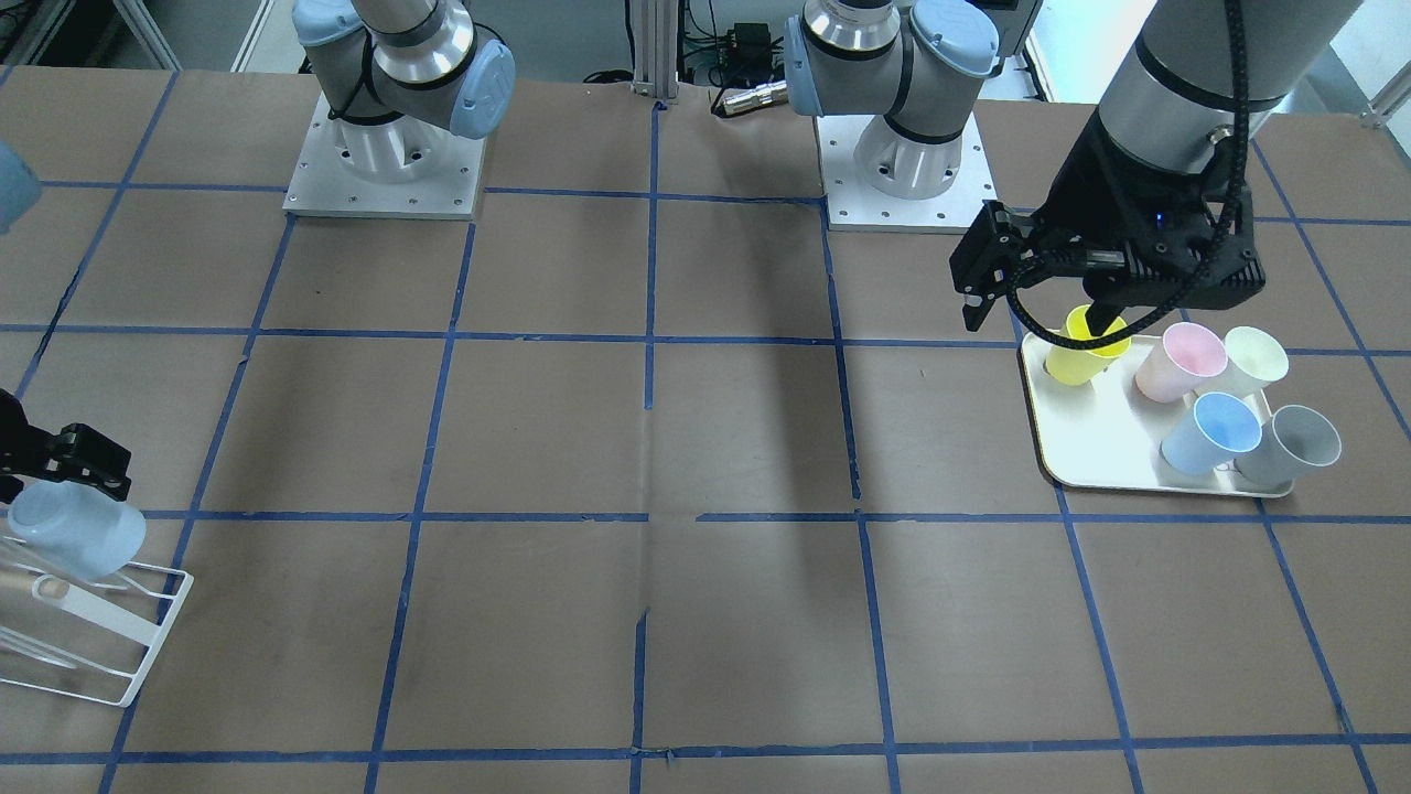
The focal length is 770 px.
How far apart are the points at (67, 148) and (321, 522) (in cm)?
73.9
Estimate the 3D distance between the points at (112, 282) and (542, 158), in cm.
57.4
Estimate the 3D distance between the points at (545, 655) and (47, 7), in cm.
279.8
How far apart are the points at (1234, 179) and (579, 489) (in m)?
0.678
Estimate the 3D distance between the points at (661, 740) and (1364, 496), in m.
0.861
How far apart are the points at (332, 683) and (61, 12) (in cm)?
274.5
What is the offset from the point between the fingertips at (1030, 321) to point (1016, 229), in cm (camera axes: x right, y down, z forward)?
-4.4, -4.7, -8.5
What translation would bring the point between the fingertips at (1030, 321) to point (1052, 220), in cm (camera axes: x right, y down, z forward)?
-2.8, -5.0, -9.8
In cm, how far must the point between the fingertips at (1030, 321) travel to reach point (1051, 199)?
12.1
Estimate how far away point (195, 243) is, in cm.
101.3
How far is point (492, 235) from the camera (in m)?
1.041
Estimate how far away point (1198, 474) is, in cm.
90.0
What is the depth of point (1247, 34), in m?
0.332
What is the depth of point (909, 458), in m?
0.903
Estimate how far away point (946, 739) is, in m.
0.751
